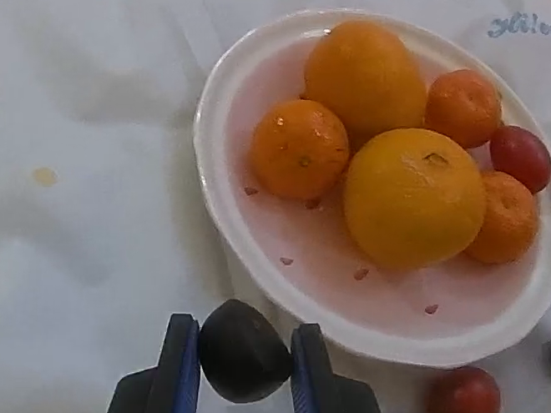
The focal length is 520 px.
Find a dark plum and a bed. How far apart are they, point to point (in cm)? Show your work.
Dark plum: pixel (245, 352), depth ~ 12.2 cm
Bed: pixel (40, 73), depth ~ 23.0 cm
Offset across the image ~ 14.1 cm
Depth offset = 23.0 - 12.2 = 10.8 cm
Total distance = sqrt(offset across the image**2 + depth offset**2) = sqrt(14.1**2 + 10.8**2) = 17.8 cm
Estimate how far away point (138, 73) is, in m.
0.243
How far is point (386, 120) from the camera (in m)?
0.225
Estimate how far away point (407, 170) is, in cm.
19.5
